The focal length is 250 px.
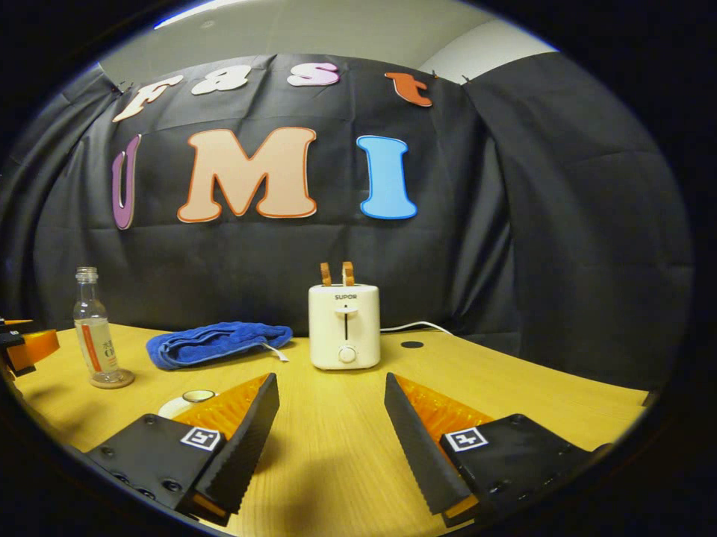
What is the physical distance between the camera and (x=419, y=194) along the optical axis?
68.4 cm

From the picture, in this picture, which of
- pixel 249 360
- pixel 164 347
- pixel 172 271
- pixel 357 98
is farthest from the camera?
pixel 357 98

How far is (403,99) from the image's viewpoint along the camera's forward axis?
2.333 ft

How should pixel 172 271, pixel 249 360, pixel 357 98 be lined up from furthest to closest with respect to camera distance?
pixel 357 98 > pixel 172 271 > pixel 249 360

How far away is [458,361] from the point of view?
42.5 centimetres

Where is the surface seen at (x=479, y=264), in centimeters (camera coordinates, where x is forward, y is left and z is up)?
(67.7, -37.4, 1.6)

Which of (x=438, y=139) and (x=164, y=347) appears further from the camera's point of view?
(x=438, y=139)

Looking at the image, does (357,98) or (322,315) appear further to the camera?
(357,98)

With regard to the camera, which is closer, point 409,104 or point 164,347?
point 164,347

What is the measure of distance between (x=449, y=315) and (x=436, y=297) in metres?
0.083

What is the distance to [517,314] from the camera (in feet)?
2.110

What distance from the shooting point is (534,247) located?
0.588m

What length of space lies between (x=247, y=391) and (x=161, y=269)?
63.3cm

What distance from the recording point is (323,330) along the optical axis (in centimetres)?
41.6

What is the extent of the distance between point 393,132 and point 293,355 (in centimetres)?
81.2

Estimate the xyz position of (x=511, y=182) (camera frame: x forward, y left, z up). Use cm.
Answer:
(65.0, -52.5, 33.2)

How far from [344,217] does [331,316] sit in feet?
1.131

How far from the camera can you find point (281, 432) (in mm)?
205

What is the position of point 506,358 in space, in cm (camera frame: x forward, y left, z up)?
(38.7, -30.4, -20.1)

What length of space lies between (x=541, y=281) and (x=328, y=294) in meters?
0.620

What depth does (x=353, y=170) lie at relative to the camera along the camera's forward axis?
64.8cm

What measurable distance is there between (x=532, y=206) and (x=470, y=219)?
0.723 feet

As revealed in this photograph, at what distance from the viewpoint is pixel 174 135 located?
0.468 meters
